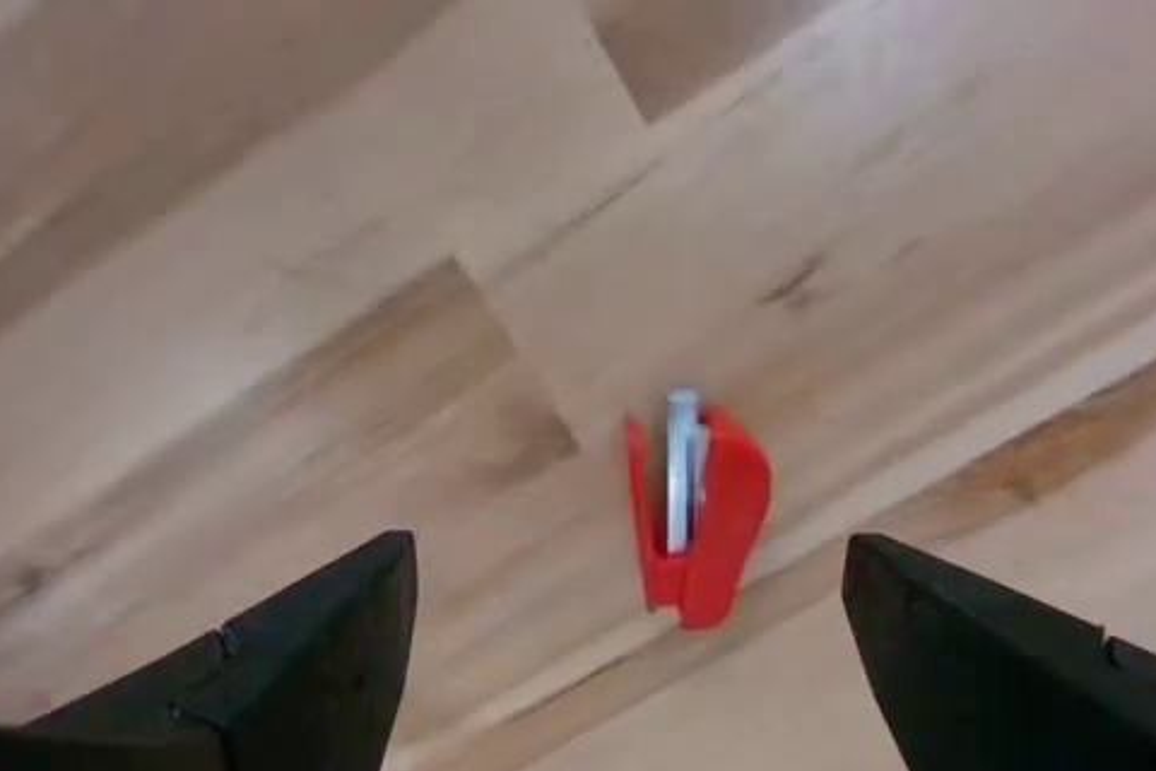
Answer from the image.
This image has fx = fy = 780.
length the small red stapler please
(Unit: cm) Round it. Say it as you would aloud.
five centimetres
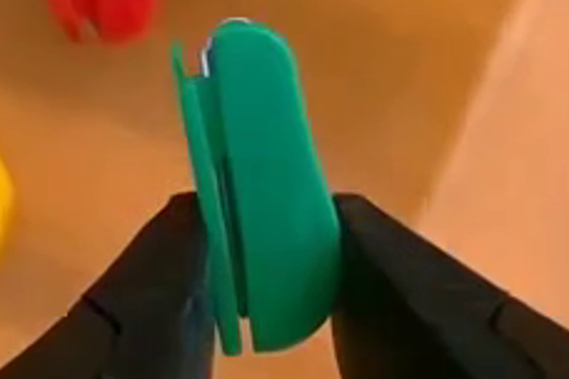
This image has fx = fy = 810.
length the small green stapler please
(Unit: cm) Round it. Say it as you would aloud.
four centimetres
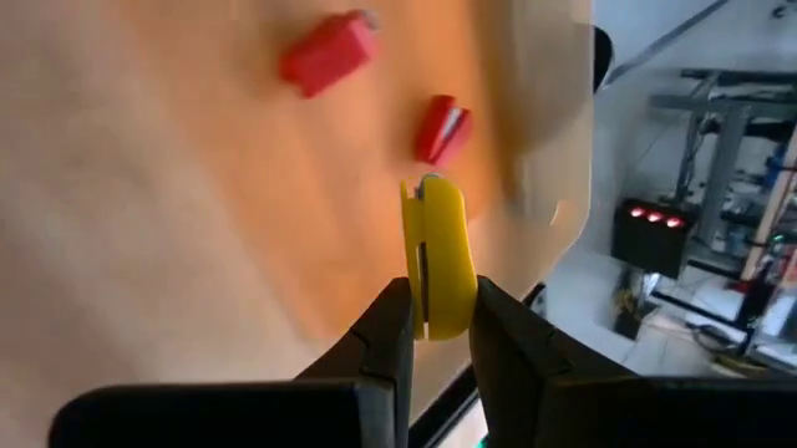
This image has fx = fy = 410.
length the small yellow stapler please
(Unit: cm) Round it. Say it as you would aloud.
four centimetres
